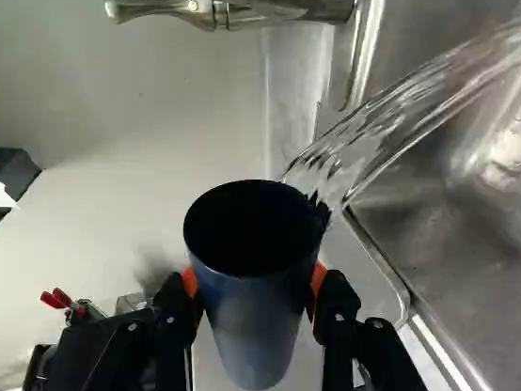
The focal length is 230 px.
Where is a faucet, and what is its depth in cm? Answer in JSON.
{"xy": [212, 8], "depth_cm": 22.9}
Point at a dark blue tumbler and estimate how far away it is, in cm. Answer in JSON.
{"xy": [254, 232], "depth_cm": 17.8}
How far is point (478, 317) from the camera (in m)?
0.24
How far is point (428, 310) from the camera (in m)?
0.26
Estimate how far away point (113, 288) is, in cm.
69.2
